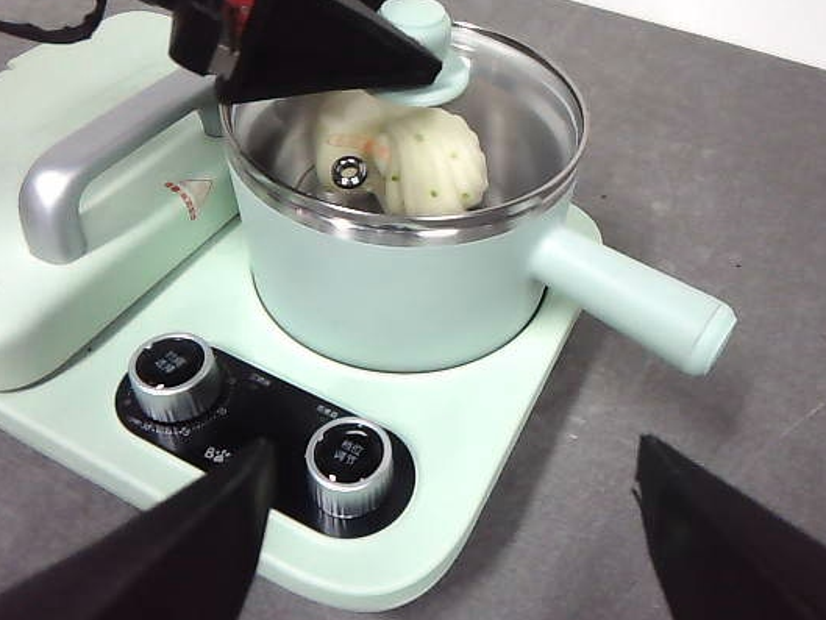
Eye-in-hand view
**Question:** Find the left/right offset of the steamer near (397, 270) relative to the tips of the gripper. No need to be exact. Write numbers in words.
**Answer:** Left: two centimetres

**Question:** Does the speckled twisted bun near (428, 155) lie on the left-hand or right-hand side of the gripper?
**Answer:** Left

